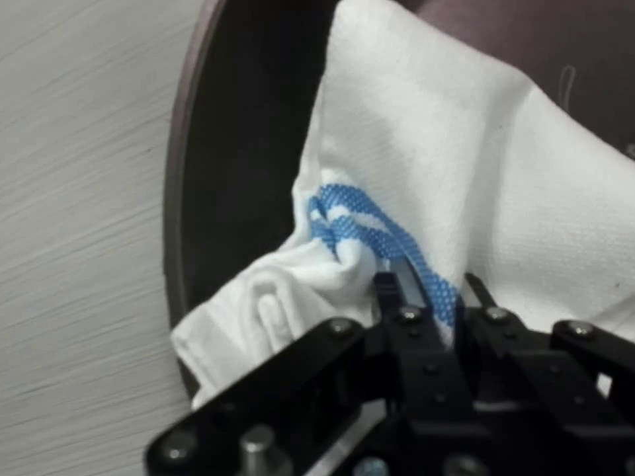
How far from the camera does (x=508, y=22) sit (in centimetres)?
16.8

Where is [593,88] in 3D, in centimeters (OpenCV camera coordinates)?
(9.3, -5.0, 16.0)

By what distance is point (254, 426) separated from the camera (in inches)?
3.45

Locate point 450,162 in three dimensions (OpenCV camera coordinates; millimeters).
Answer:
(43, -25, 157)

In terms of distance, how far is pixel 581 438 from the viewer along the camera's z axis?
7.7 centimetres

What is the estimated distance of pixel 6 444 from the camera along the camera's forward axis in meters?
0.250

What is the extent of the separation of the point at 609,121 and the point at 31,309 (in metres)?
0.263

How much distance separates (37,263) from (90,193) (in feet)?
0.151

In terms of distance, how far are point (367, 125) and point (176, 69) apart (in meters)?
0.098

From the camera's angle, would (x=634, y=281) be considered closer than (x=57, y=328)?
Yes

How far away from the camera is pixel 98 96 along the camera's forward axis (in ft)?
0.749

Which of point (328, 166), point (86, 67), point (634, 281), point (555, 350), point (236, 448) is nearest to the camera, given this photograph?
point (236, 448)

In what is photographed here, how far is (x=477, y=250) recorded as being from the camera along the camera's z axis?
0.163 metres

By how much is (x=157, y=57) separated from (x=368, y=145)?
0.367 feet

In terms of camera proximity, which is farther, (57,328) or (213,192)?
(57,328)

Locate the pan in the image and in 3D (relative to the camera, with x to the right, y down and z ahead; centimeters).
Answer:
[227,166], at (-2.9, -2.3, 16.0)

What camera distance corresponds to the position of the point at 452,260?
6.06 inches

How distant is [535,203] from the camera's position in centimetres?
15.7

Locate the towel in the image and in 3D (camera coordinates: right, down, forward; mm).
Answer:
[419,125], at (34, -38, 161)
